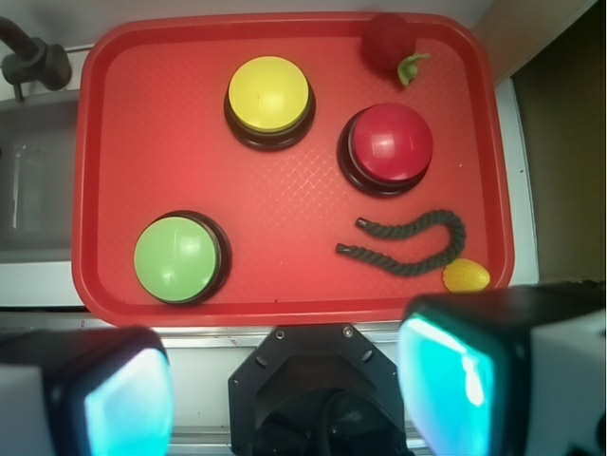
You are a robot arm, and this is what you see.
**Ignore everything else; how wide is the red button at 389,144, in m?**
~0.073 meters

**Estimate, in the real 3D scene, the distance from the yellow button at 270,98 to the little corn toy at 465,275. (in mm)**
~229 millimeters

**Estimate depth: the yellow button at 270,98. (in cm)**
~26.8 centimeters

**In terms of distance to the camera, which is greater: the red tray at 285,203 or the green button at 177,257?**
the red tray

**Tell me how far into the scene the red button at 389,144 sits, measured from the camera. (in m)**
~0.259 meters

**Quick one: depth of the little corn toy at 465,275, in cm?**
~26.8 centimeters

